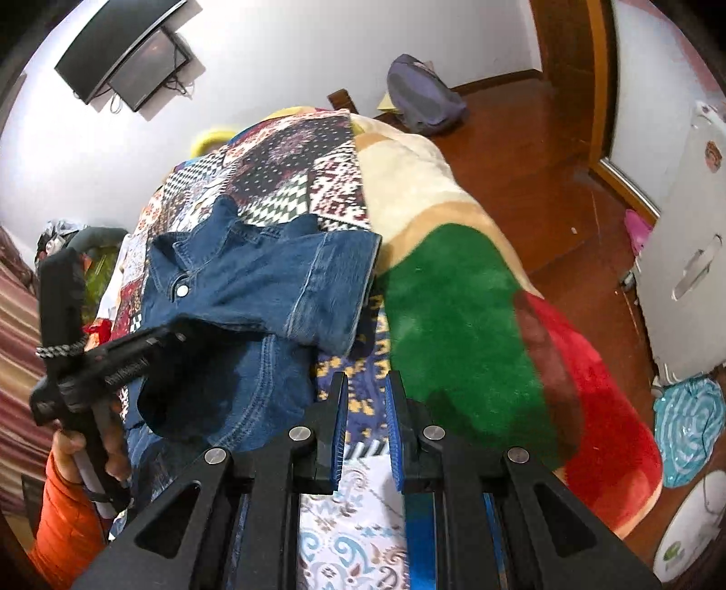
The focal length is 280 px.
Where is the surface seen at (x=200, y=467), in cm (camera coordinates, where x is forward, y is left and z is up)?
(5.5, 4.4, -4.3)

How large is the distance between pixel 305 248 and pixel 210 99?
1.455 meters

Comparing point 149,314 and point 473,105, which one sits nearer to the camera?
point 149,314

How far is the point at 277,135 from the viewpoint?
49.0 cm

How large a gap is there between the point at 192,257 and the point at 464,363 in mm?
390

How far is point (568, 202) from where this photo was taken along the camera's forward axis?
30.20 inches

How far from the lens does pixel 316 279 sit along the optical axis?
0.199 meters

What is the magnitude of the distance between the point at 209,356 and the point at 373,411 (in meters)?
0.147

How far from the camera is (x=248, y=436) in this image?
171 mm

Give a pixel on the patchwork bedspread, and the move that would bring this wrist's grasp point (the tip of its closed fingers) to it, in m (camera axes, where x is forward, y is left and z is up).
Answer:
(290, 177), offset (0.245, 0.114, 0.228)

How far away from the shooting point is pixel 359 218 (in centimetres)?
26.0

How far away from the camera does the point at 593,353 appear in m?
0.139

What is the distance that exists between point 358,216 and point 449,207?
0.300ft

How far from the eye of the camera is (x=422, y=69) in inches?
39.80

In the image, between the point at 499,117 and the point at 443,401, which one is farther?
the point at 499,117

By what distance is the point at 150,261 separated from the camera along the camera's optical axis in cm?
34.3

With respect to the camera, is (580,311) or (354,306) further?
(580,311)

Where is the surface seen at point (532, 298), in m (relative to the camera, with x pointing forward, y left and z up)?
(0.154, -0.105, 0.005)
